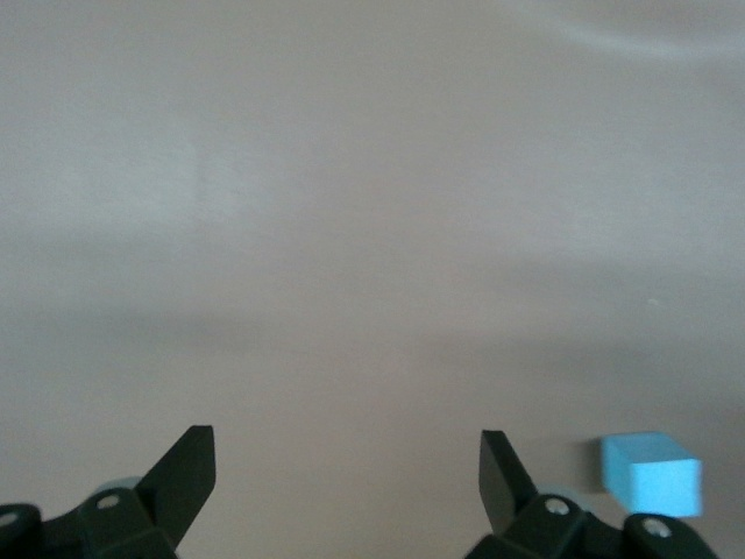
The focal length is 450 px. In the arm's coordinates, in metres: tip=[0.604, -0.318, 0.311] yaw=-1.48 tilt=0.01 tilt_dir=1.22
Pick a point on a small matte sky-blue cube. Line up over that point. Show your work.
Small matte sky-blue cube: pixel (653, 476)
Going straight down, the gripper lands at: (368, 318)
Error right in the picture ~ 0.271 m
Error up in the picture ~ -0.149 m
Picture right, in the arm's axes = (cos(yaw), sin(yaw)) = (cos(-1.48), sin(-1.48)) = (0.091, -0.996)
Picture up, in the arm's axes = (-sin(yaw), cos(yaw)) = (0.996, 0.091)
Move = error right * picture right + error up * picture up = 0.271 * (0.091, -0.996) + (-0.149) * (0.996, 0.091) = (-0.124, -0.283) m
Goal = tip + move = (0.604, -0.318) + (-0.124, -0.283) = (0.480, -0.601) m
Length of the move = sqrt((-0.124)**2 + (-0.283)**2) = 0.309 m
Lined up before moving (within 0.02 m)? 0.309 >= 0.02, so no
